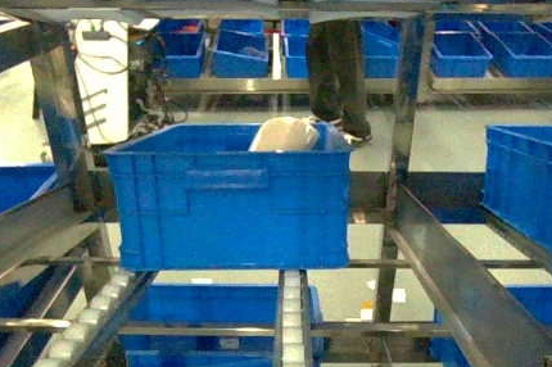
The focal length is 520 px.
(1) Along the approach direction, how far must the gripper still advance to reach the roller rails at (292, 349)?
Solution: Approximately 328 mm.
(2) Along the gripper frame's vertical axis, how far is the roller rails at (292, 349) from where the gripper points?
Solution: Down 302 mm.
